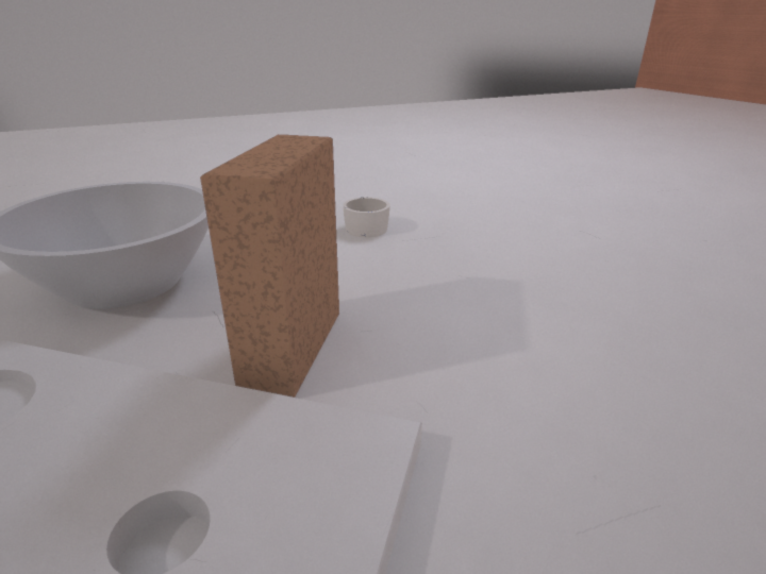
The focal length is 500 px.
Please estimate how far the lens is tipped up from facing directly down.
62°
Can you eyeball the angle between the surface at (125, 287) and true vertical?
34°
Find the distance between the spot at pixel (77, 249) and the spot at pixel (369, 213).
16.3 centimetres
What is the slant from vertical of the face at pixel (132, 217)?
32°
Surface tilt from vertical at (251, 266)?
0°
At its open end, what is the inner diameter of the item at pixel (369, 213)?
2.6 centimetres
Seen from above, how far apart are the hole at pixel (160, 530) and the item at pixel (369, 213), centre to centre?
23.1 centimetres
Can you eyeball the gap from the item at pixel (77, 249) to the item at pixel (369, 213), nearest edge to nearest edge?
8.3 centimetres
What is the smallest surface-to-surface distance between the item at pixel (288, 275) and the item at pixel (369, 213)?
9.2 centimetres
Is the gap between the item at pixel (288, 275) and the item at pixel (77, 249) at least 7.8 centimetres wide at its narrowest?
no
